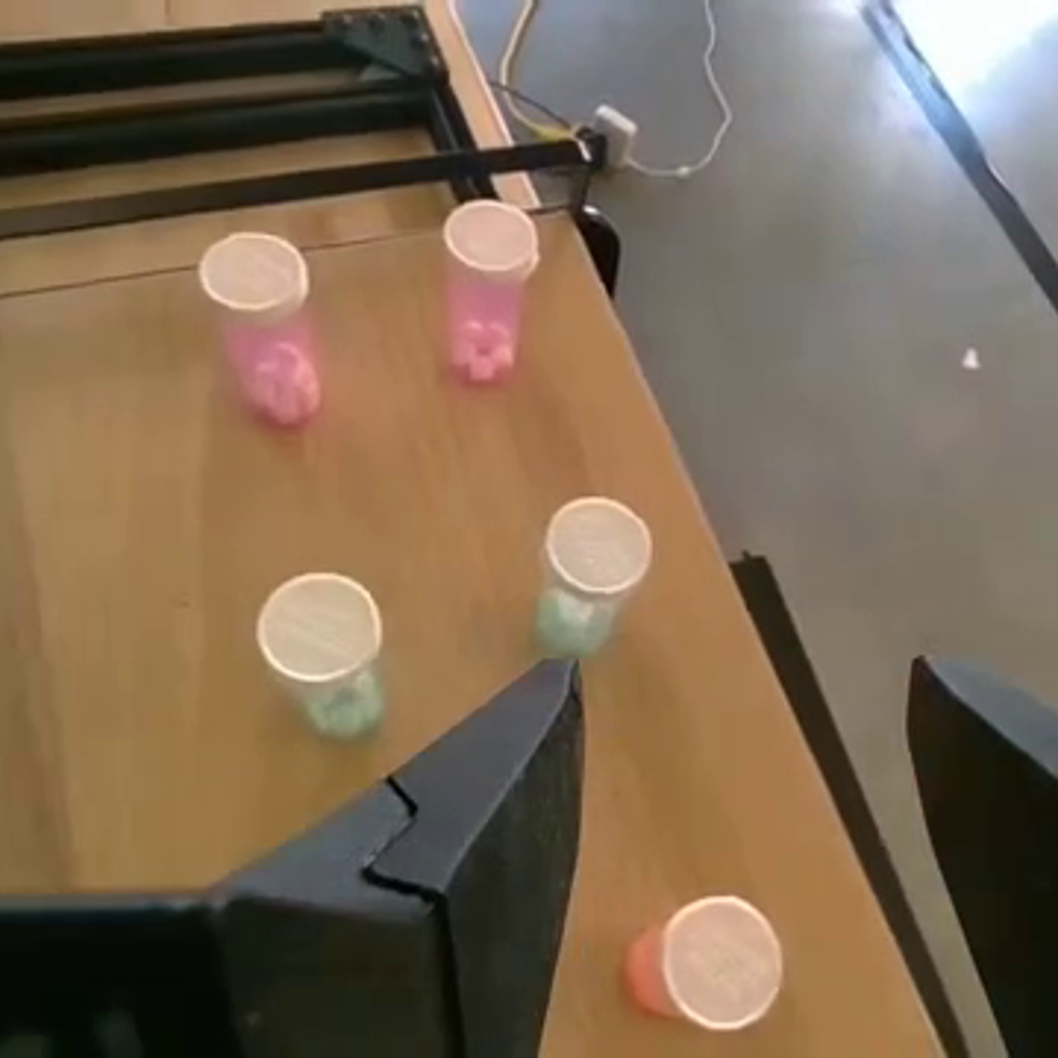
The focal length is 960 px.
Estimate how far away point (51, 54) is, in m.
0.504
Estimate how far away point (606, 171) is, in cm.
172.7
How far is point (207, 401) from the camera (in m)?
0.298
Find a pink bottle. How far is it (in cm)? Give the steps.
Position in the image: (251, 268)
Edge pixels: (224, 344), (311, 315)
Size in pixels = √((311 - 224)² + (344 - 315)²) = 92 px
True size ≈ 2.5 cm
Distance = focal length · true size / size in pixels = 960 · 2.5 / 92 = 26.1 cm
